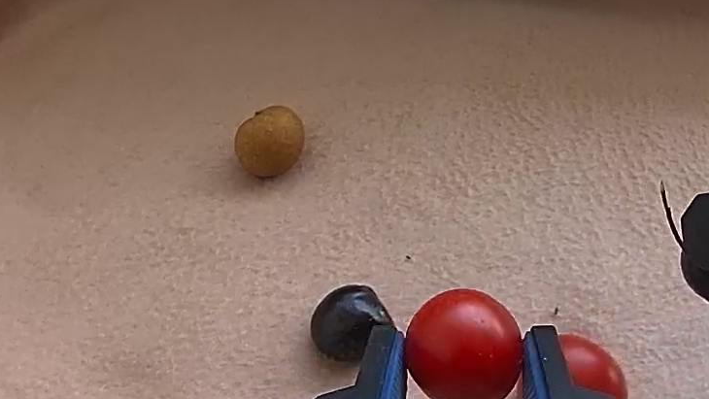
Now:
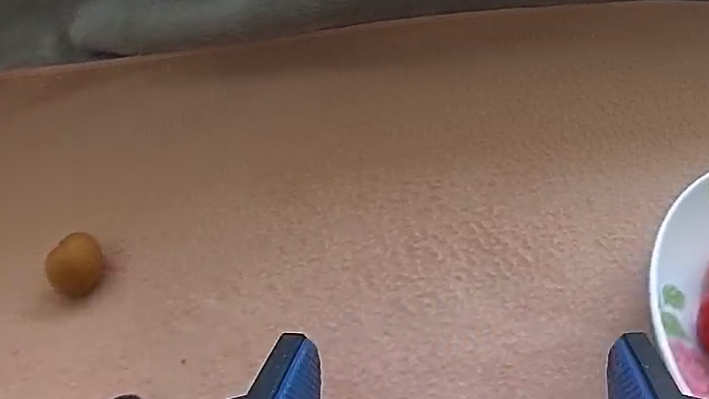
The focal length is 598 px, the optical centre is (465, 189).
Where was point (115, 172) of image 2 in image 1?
[302, 57]
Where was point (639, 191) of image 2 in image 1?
out of view
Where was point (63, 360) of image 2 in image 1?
[252, 244]
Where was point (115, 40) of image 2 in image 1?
out of view
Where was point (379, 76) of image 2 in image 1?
[573, 18]
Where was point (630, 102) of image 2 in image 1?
out of view
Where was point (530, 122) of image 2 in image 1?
out of view
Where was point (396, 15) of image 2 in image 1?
out of view
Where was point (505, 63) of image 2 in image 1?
[682, 30]
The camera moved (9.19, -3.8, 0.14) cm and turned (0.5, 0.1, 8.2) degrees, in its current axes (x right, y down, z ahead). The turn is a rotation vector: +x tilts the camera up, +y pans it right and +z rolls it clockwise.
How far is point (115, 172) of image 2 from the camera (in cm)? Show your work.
Match in image 1: (302, 57)
Lens distortion: too large to triangulate
Depth by eye ~ 26.0 cm
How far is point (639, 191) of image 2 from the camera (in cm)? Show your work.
Match in image 1: out of view, so can't triangulate
Depth by eye ~ 27.7 cm
